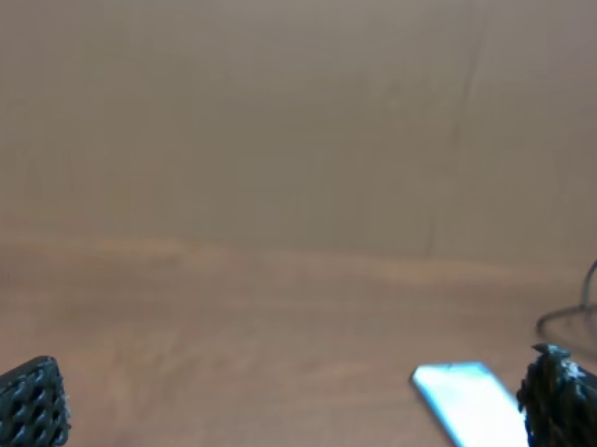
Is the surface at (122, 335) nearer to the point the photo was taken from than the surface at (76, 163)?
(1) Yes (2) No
(1) Yes
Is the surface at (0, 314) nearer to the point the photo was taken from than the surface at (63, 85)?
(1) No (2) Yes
(2) Yes
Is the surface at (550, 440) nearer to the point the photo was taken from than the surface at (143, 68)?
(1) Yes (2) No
(1) Yes
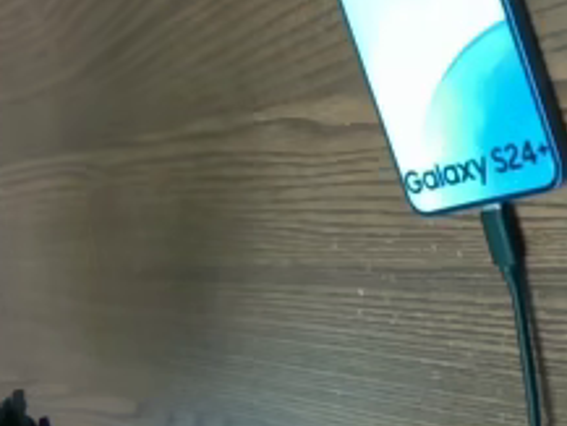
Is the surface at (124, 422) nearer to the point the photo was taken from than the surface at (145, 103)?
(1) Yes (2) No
(2) No
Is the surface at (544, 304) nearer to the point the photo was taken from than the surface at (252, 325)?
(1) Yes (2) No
(1) Yes
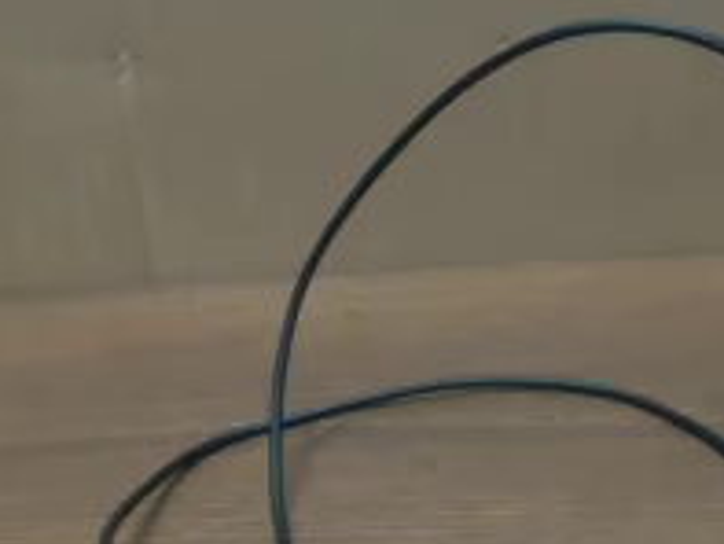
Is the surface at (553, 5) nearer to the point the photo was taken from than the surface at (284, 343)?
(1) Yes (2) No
(2) No
